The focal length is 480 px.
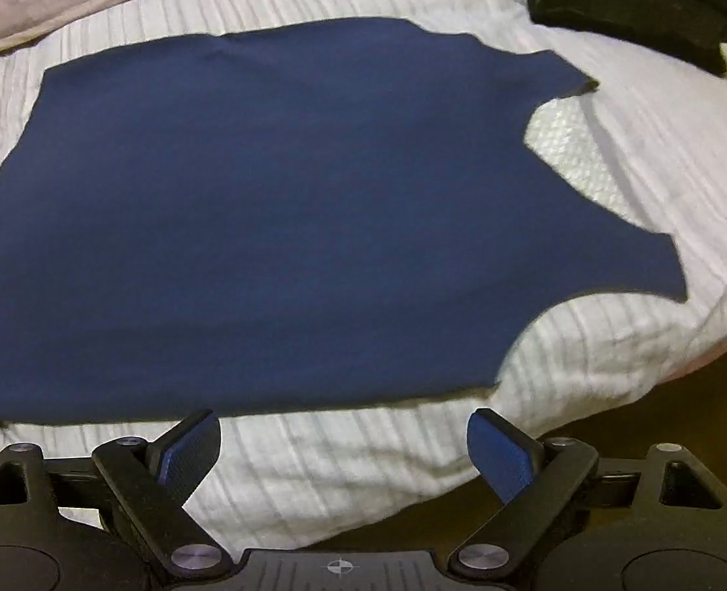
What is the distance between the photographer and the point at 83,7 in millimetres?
456

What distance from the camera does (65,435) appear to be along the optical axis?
274 mm

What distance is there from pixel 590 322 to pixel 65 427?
0.385 meters

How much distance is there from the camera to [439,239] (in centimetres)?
35.7

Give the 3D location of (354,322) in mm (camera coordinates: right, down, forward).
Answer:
(-6, 18, 324)

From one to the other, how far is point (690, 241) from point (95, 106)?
0.598 m

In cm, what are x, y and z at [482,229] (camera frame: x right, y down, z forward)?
(9.2, -5.1, 36.5)

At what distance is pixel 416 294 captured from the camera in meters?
0.336

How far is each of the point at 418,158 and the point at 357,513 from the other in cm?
27.5

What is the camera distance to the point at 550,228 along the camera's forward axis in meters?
0.373

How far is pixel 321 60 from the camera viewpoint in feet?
1.429

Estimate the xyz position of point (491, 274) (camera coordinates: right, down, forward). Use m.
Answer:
(0.094, -0.015, 0.347)

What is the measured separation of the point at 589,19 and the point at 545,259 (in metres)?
0.411

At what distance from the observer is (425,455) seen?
0.995 feet

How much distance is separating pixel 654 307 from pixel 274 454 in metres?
0.320

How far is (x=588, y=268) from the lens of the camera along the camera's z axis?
1.178ft

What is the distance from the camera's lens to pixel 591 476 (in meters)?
0.080

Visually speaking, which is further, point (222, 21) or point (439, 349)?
point (222, 21)

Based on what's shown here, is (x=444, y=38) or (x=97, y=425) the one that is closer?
(x=97, y=425)

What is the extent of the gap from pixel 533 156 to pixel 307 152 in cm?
20.1
